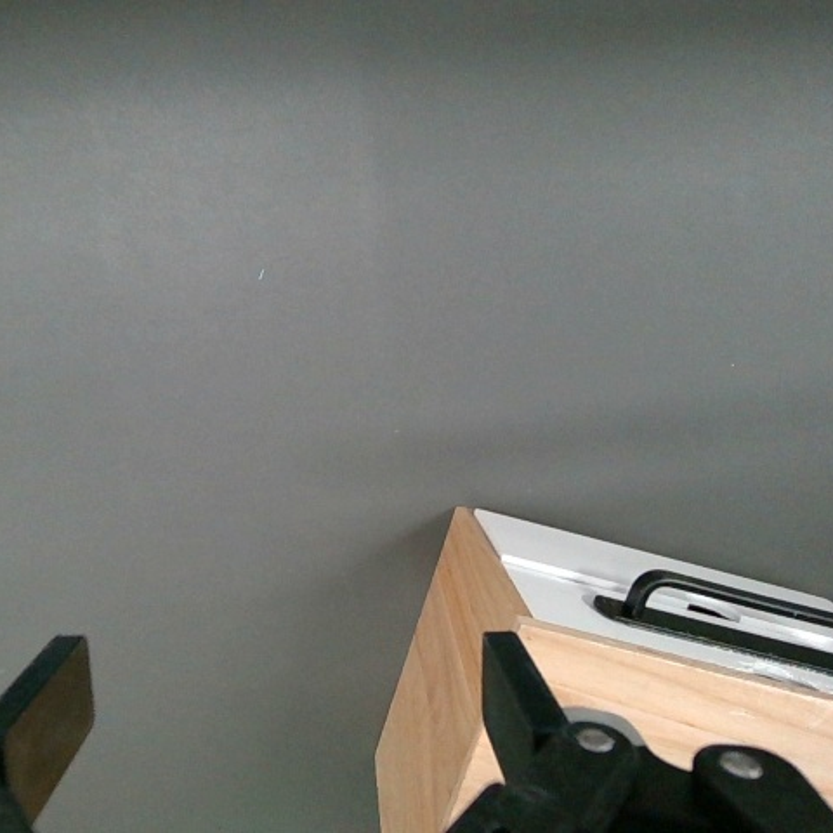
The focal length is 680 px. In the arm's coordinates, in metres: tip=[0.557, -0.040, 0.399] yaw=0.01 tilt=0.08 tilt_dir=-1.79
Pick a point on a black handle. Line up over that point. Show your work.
Black handle: pixel (818, 616)
Where the gripper would land: (328, 417)
Offset right in the picture ≈ 0.318 m
Offset up in the picture ≈ -0.111 m
Picture right, in the arm's axes = (cos(yaw), sin(yaw)) = (cos(0.01), sin(0.01)) = (1.000, 0.010)
Picture up, in the arm's axes = (-sin(yaw), cos(yaw)) = (-0.010, 1.000)
Move = offset right × picture right + offset up × picture up = 0.318 × (1.000, 0.010) + (-0.111) × (-0.010, 1.000) = (0.319, -0.108) m
New position = tip + move = (0.557, -0.040) + (0.319, -0.108) = (0.876, -0.148) m
Length of the move = √(0.319² + (-0.108)²) = 0.337 m
Lined up already (within 0.02 m)? 0.337 ≥ 0.02, so no
